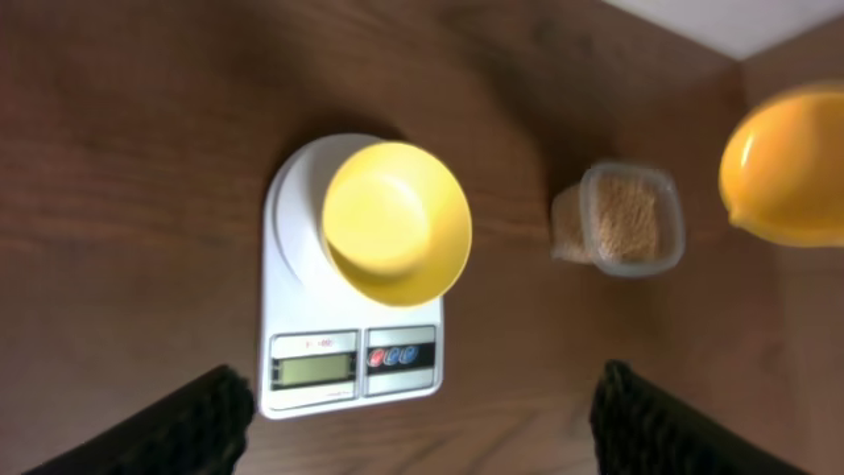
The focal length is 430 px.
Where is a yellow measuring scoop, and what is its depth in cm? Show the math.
Location: (783, 153)
Opposite edges: (782, 95), (782, 243)
Apparent size = 243 - 95 = 148 px
Real size ≈ 6.7 cm
Depth = focal length * real size / apparent size = 430 * 6.7 / 148 = 19.5 cm
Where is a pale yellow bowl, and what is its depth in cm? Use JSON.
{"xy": [397, 218], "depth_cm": 35.3}
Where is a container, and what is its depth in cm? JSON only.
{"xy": [623, 202], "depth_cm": 49.2}
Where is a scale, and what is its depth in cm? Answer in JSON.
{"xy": [350, 348], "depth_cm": 33.9}
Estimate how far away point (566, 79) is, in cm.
55.4
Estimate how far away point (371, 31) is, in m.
0.411
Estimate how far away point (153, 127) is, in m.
0.307
